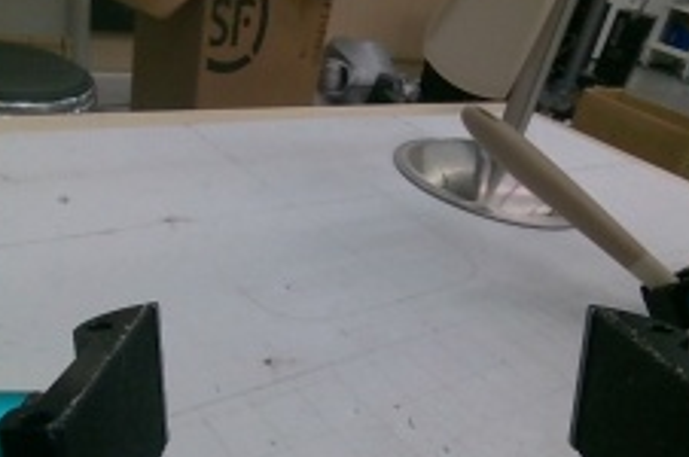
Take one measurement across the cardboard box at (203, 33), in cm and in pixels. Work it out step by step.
Real size ≈ 55.0 cm
Endpoints: (135, 33), (324, 33)
Apparent size = 324 - 135 = 189 px
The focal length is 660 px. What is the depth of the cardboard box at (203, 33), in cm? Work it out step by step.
Distance = focal length * real size / apparent size = 660 * 55.0 / 189 = 192.1 cm
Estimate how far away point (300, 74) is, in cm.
201.0
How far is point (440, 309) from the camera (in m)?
0.32
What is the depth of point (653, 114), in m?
2.05
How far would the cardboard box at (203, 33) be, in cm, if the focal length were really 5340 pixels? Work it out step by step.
Distance = focal length * real size / apparent size = 5340 * 55.0 / 189 = 1554.0 cm
